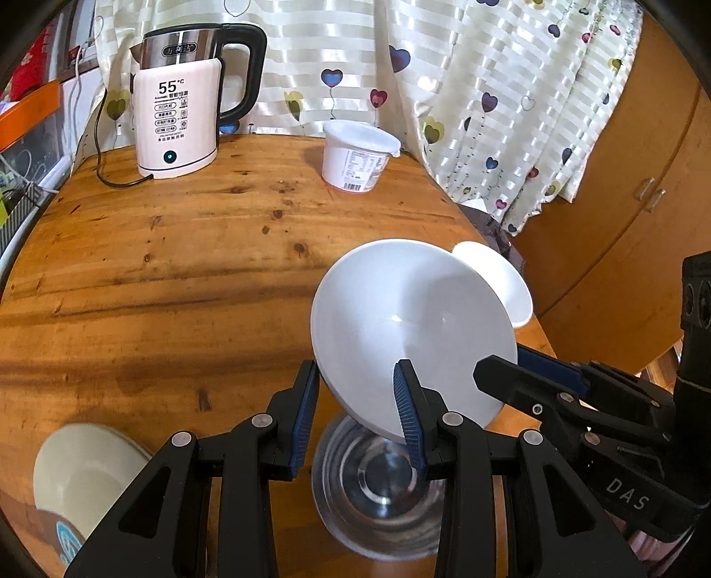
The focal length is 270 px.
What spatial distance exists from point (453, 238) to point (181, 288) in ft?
1.24

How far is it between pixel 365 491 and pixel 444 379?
10.4 centimetres

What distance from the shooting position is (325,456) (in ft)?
0.48

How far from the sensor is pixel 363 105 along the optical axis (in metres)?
0.52

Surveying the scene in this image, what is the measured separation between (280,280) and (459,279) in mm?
172

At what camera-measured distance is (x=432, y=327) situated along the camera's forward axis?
0.17 meters

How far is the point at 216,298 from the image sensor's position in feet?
0.75

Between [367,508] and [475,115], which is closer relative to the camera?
[367,508]

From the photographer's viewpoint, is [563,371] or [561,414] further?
[563,371]

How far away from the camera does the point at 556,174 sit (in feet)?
2.12

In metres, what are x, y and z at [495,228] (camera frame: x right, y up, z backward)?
(0.443, 0.217, -0.748)

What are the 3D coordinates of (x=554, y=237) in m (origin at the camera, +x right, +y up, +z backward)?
(0.740, 0.224, -0.788)

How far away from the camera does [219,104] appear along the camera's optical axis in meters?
0.31

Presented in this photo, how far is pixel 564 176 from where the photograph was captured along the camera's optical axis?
25.54 inches

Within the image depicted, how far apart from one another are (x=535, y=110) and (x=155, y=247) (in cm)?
96.7

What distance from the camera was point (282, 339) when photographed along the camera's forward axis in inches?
8.91
